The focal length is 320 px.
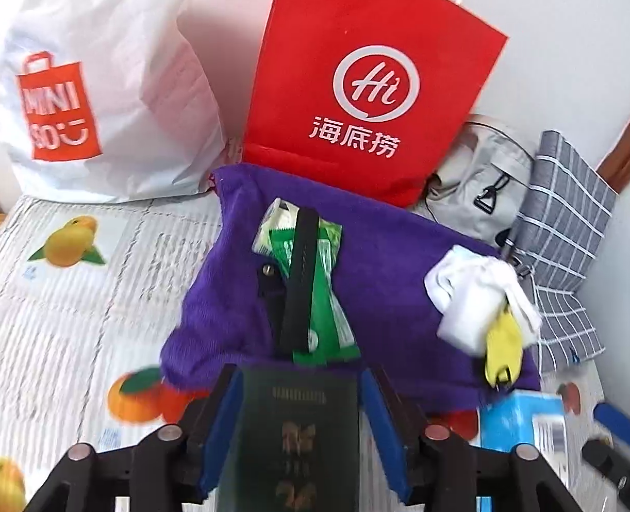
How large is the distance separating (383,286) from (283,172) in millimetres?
159

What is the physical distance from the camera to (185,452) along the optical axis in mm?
66

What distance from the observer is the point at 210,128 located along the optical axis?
0.293 m

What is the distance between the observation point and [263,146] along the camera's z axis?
0.332m

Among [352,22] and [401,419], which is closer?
[401,419]

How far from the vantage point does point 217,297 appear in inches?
8.59

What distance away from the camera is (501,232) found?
40.4cm

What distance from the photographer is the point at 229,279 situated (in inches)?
9.41

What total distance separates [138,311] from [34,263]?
0.425ft

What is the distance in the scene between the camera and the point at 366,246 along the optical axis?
0.342 meters

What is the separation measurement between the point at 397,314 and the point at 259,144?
0.229 metres

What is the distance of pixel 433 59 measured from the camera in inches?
9.85

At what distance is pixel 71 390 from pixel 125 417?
0.164ft

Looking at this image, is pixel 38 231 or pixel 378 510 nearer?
pixel 378 510

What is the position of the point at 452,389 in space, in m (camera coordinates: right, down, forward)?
(0.115, 0.106, 0.226)

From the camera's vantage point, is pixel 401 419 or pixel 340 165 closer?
pixel 401 419

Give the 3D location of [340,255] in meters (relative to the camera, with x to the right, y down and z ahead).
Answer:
(0.026, -0.001, 0.321)

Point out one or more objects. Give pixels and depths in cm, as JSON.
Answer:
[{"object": "purple towel", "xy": [375, 305], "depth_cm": 29.6}, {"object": "grey backpack", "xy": [483, 181], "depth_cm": 38.2}, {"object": "white Miniso bag", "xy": [102, 73], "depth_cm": 15.6}, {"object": "grey checked cushion", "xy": [561, 243], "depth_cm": 35.8}, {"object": "red paper bag", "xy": [370, 83], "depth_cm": 27.3}, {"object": "dark green book", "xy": [295, 470], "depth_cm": 13.6}]
